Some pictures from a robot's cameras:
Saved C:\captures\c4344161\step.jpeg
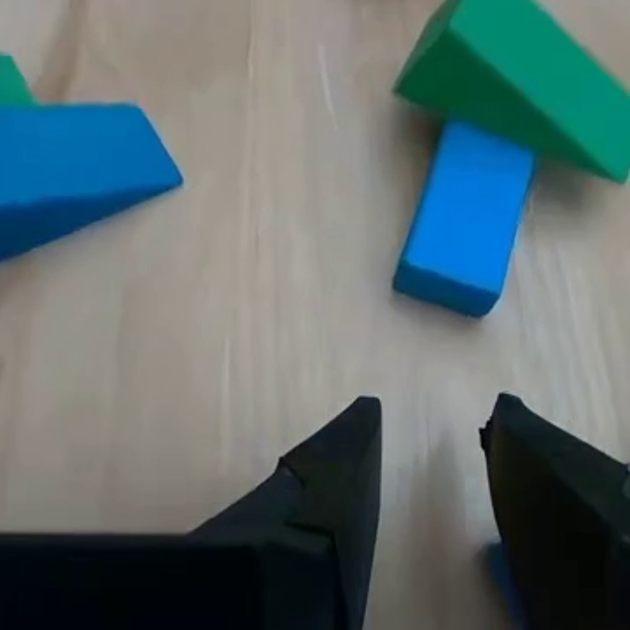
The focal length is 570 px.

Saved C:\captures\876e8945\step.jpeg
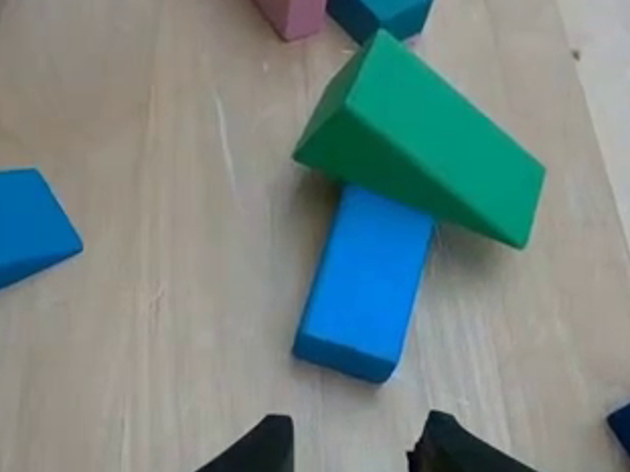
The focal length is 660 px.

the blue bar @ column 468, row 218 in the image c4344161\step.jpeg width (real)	2.4 centimetres
